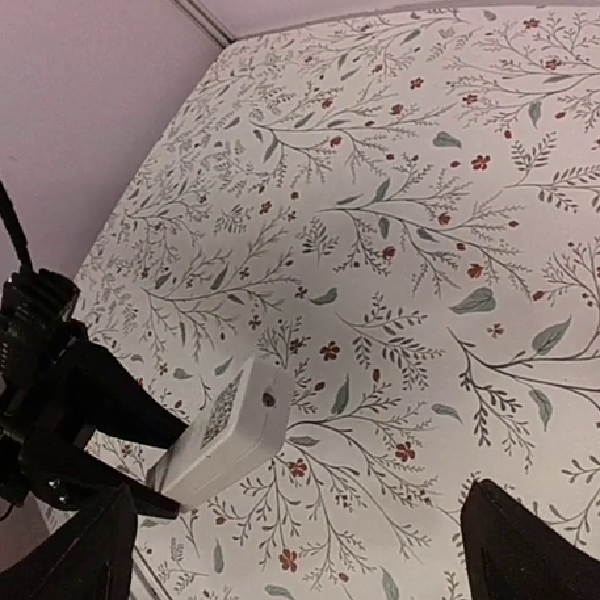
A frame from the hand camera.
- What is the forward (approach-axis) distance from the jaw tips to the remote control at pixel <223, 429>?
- 5.1 cm more.
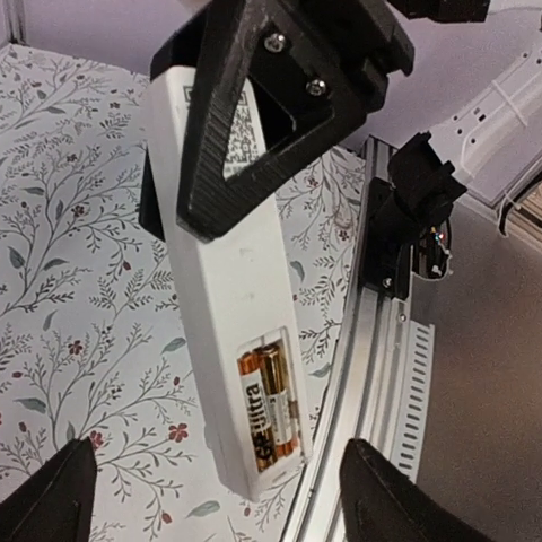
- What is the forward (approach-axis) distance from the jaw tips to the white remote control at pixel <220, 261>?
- 4.1 cm more.
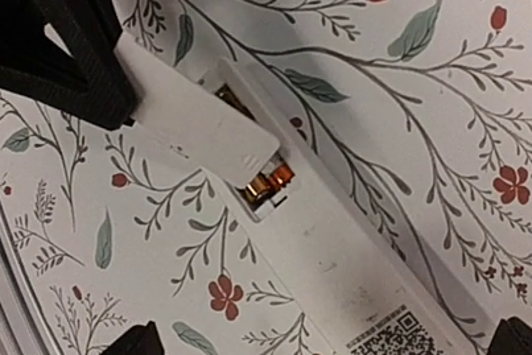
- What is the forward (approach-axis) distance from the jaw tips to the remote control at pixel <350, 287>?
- 4.3 cm more.
